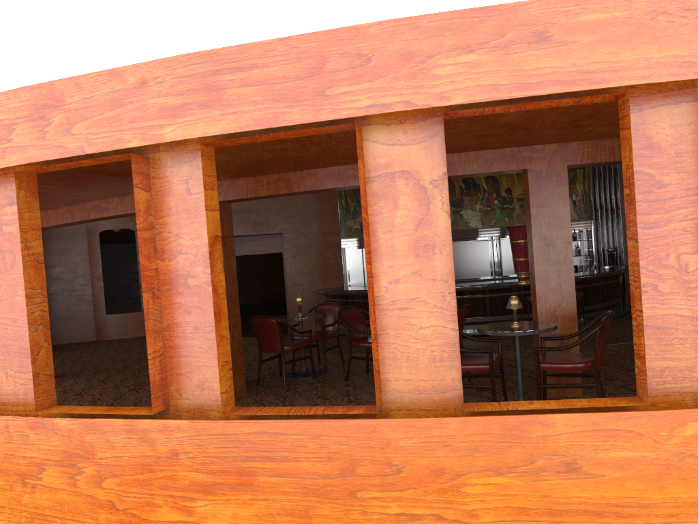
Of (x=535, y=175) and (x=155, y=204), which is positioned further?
(x=535, y=175)

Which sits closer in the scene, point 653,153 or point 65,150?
point 653,153

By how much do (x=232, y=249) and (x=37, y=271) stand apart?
2.76m

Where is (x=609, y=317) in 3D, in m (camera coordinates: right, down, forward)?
(1.98, 0.36, 4.60)

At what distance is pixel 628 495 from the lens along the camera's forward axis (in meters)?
2.76

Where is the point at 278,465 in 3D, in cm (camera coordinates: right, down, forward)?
(-36, 99, 307)

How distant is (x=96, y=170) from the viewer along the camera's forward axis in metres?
4.91

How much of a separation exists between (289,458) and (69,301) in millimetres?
11193

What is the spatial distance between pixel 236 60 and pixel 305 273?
37.7 ft

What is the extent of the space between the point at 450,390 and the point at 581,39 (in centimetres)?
177

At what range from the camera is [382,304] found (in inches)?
123

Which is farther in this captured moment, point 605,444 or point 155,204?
point 155,204

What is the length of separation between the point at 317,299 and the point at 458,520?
38.3 feet

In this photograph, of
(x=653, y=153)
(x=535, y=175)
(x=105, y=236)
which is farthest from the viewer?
(x=105, y=236)

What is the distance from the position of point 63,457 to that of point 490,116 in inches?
132

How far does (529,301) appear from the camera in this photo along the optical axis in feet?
37.6

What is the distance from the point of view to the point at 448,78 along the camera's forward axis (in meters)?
2.82

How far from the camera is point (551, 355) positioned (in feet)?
16.5

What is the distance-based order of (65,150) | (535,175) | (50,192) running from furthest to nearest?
1. (50,192)
2. (535,175)
3. (65,150)

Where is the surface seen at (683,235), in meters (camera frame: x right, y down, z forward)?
(1.60, -0.17, 2.90)

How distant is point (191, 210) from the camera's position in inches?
133

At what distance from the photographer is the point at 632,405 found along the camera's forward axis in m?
2.95

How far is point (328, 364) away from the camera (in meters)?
7.92
